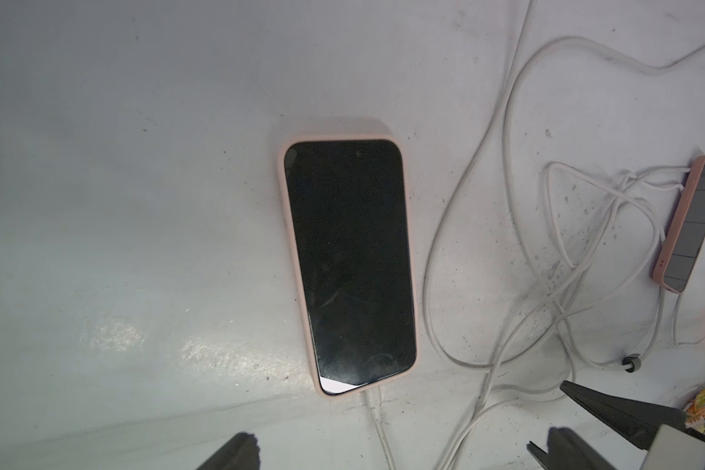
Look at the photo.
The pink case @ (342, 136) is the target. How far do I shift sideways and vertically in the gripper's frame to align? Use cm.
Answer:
2.8 centimetres to the left, 7.5 centimetres up
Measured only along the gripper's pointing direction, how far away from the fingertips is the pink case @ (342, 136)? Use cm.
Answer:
12.3 centimetres
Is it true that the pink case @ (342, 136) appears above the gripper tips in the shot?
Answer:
yes
